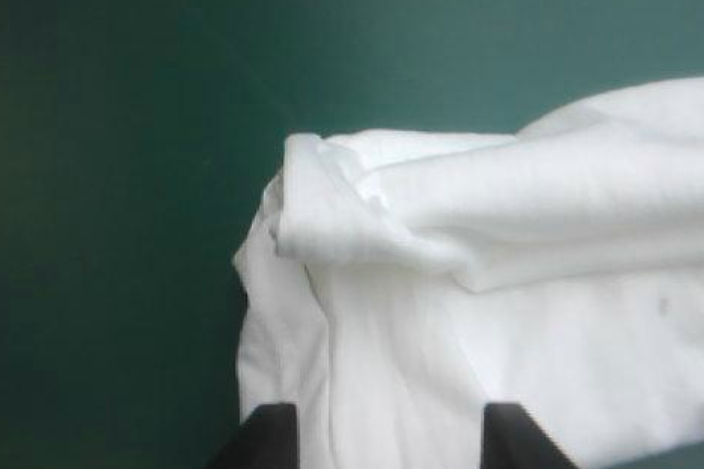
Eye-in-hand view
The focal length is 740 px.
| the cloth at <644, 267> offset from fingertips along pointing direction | 13 cm. |
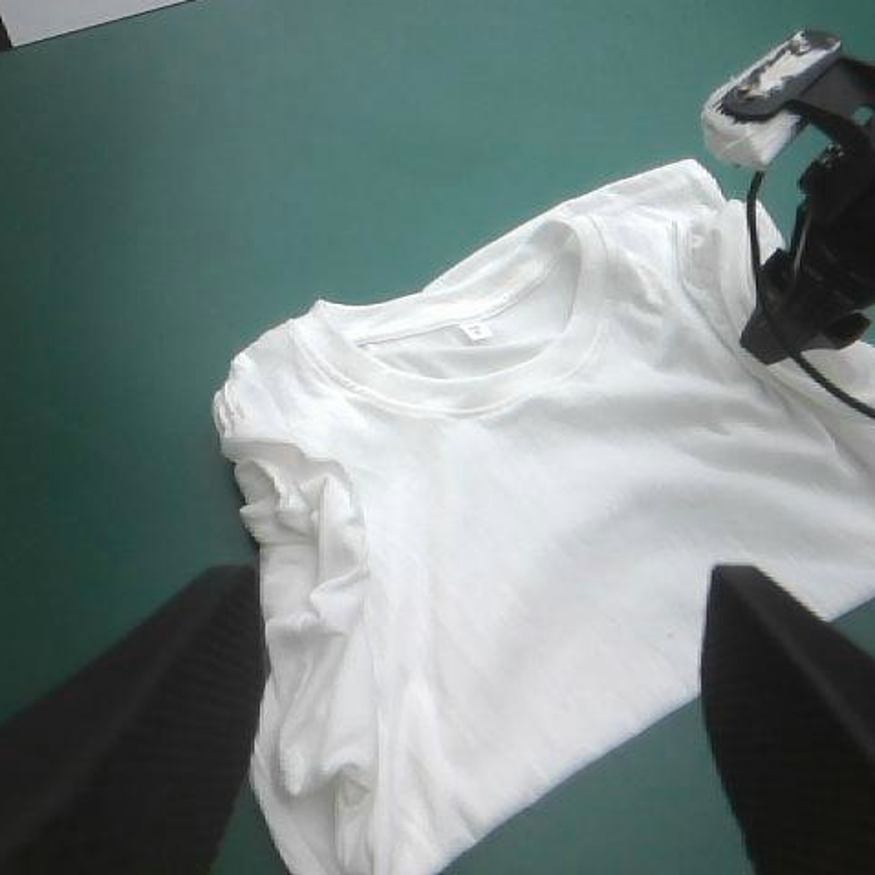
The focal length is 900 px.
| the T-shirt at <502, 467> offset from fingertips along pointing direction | 34 cm. |
